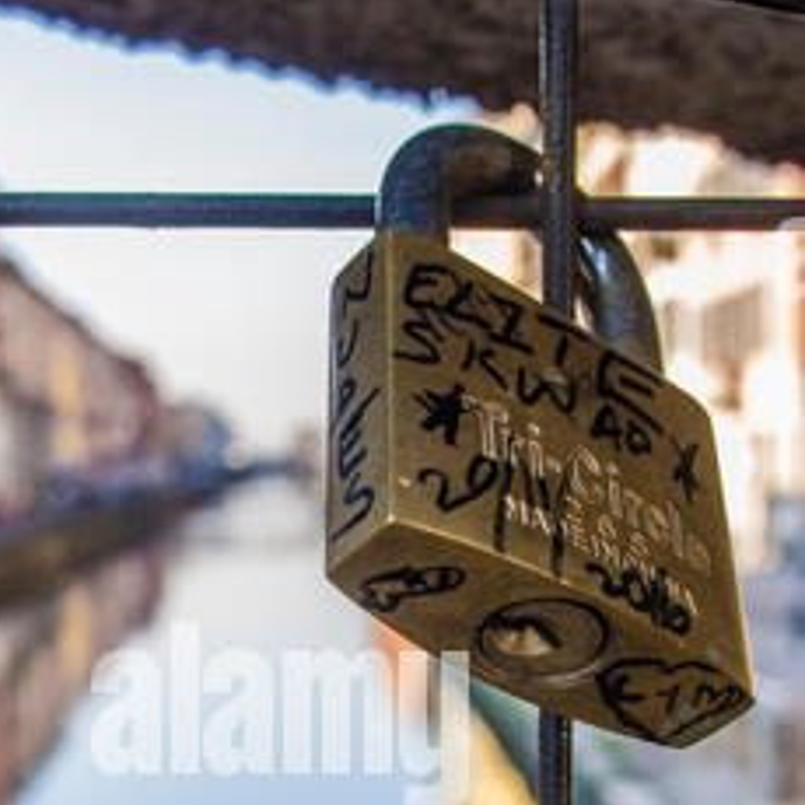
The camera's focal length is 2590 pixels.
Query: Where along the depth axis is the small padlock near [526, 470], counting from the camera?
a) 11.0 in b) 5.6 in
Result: a) 11.0 in
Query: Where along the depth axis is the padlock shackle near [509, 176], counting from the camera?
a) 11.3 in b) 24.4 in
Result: a) 11.3 in
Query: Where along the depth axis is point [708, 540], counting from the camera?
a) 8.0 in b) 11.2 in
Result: b) 11.2 in
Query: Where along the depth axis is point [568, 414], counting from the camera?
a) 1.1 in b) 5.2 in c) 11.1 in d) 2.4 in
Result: c) 11.1 in
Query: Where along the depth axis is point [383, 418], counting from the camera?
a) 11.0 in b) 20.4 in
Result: a) 11.0 in
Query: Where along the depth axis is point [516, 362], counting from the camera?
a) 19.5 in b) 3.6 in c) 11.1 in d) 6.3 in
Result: c) 11.1 in
